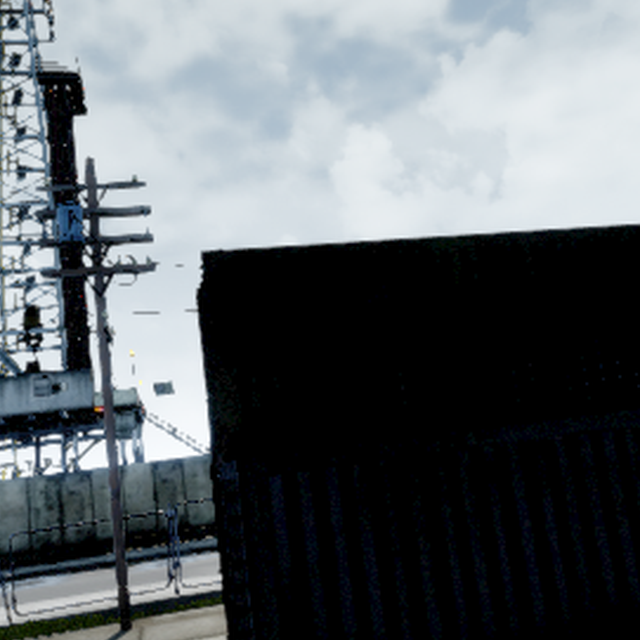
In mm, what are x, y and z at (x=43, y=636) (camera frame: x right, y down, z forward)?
(-5627, 6475, 15487)

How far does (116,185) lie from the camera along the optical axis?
16.8 meters

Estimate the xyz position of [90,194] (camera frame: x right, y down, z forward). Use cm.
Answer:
(-494, -269, 1648)

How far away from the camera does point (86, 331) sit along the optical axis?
42.7m

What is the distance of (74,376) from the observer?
1383 inches

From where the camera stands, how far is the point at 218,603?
16.8 m

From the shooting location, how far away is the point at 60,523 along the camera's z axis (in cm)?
3053

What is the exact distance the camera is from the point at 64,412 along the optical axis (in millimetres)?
35219

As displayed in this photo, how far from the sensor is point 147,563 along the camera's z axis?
1075 inches

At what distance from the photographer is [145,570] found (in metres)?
25.4

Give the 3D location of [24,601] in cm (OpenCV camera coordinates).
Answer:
(-855, 818, 2205)

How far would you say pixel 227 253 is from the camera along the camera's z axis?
10.9 metres
